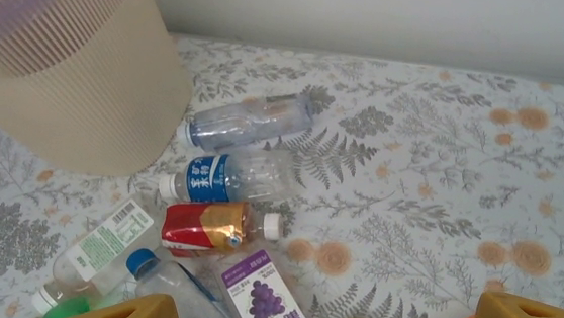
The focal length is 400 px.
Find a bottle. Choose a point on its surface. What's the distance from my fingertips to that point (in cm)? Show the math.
Where the fingertips would meet: pixel (326, 313), depth ≈ 9.4 cm
Bottle: pixel (241, 174), depth ≈ 46.1 cm
Ahead = object depth − fingertip depth = 46.1 − 9.4 = 36.7 cm
Right of the fingertips ≈ -9.7 cm
Down from the fingertips ≈ -2.7 cm
Total distance = √(ahead² + right² + down²) = √(36.7² + (-9.7)² + (-2.7)²) = 38.1 cm
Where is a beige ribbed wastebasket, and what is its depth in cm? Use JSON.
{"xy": [95, 83], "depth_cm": 43.0}
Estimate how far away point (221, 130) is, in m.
0.522
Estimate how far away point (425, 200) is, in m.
0.483
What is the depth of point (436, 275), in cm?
43.1
